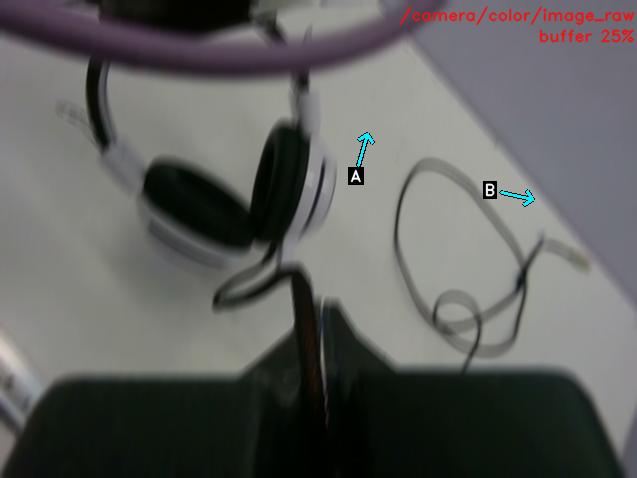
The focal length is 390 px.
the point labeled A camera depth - 56.7 cm
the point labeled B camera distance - 66.4 cm
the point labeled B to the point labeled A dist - 32.0 cm
